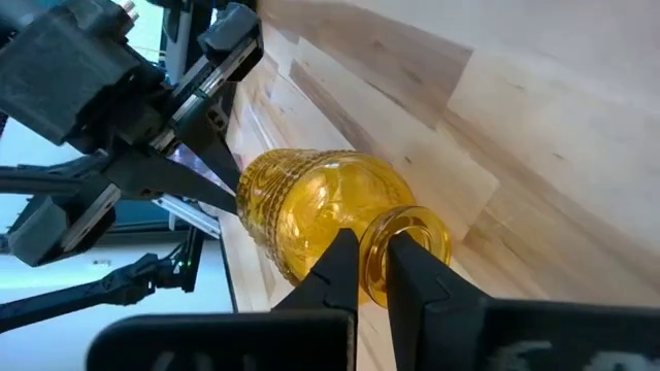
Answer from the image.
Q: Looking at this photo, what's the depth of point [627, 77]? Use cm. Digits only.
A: 10.9
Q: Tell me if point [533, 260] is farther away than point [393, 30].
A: Nope.
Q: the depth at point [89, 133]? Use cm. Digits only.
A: 16.9
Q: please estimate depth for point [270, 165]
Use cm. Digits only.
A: 16.3
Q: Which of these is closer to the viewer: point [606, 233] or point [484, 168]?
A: point [606, 233]
